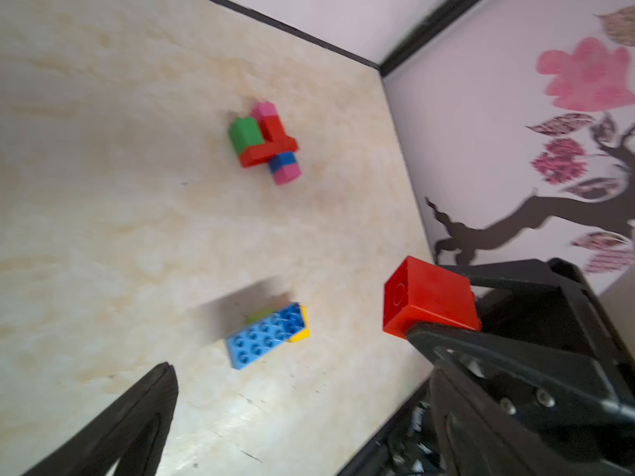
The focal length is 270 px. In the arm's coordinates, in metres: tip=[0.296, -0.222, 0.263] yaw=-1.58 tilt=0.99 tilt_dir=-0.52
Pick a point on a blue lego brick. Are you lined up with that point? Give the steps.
Blue lego brick: pixel (247, 344)
Spot straight below the gripper: (159, 348)
Gap right in the picture: about 0.075 m
Gap up in the picture: about 0.004 m
Picture right, in the arm's axes = (cos(yaw), sin(yaw)) = (cos(-1.58), sin(-1.58)) = (-0.009, -1.000)
Picture up, in the arm's axes = (-sin(yaw), cos(yaw)) = (1.000, -0.009)
Move = gap right * picture right + gap up * picture up = 0.075 * (-0.009, -1.000) + 0.004 * (1.000, -0.009) = (0.003, -0.075) m
Goal = tip + move = (0.296, -0.222) + (0.003, -0.075) = (0.299, -0.297) m
Distance to move = sqrt(0.003^2 + (-0.075)^2) = 0.075 m
Lined up (within 0.02 m)? 0.075 >= 0.02, so no
